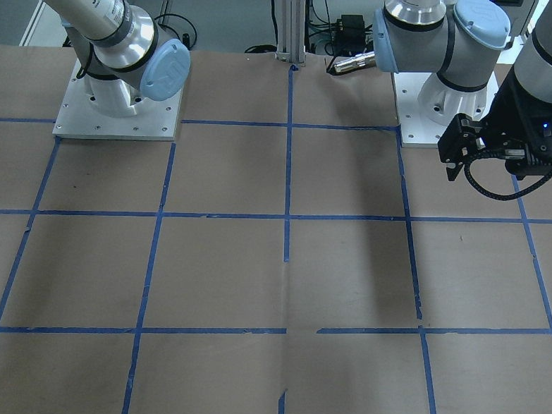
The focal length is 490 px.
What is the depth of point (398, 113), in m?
1.11
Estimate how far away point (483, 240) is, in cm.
96.2
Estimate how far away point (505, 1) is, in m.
0.97
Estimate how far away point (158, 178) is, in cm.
100.1
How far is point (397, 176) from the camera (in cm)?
103.5
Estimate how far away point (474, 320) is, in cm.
87.9
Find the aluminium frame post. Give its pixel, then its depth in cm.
(291, 14), 109.1 cm
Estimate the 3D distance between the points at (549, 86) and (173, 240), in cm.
70.6
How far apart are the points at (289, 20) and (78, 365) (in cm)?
83.3
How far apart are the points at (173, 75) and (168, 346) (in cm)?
49.4
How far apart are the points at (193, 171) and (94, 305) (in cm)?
33.3
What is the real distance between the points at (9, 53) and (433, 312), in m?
1.13
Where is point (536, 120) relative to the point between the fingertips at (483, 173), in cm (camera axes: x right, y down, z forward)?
-0.1, -2.4, -16.2
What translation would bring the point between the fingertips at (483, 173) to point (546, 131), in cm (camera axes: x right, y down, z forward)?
0.8, -1.3, -16.5
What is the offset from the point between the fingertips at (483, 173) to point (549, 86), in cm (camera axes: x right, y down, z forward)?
0.0, -4.8, -18.8
